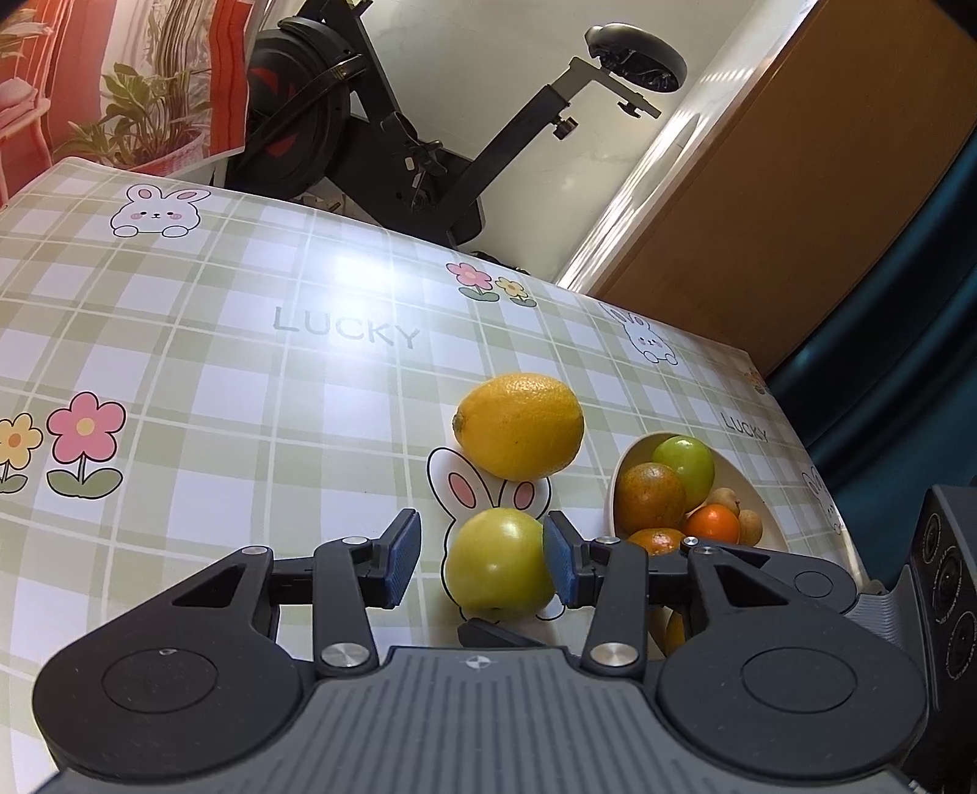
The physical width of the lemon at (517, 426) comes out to 59 millimeters.
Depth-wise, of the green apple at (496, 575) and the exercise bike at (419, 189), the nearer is the green apple.
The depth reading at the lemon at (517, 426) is 204 millimeters.
